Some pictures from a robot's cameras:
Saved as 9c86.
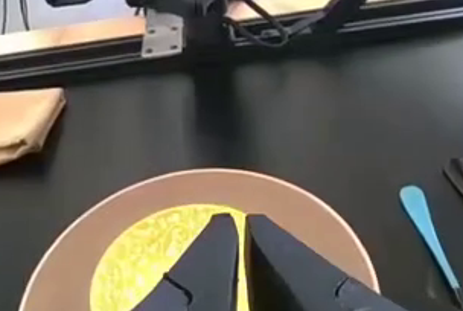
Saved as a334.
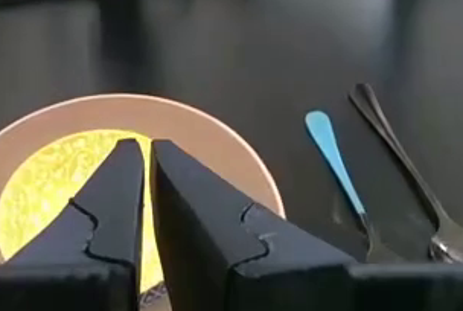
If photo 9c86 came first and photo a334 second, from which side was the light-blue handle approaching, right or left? right
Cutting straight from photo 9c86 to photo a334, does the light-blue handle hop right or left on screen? left
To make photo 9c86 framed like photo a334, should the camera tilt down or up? down
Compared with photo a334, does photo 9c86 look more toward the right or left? left
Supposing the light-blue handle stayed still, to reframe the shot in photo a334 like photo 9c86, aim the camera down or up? up
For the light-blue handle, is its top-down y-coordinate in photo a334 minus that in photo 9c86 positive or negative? negative
